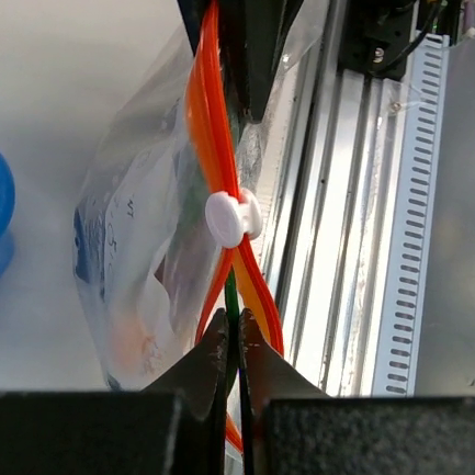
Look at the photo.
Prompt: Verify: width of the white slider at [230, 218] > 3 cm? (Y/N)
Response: N

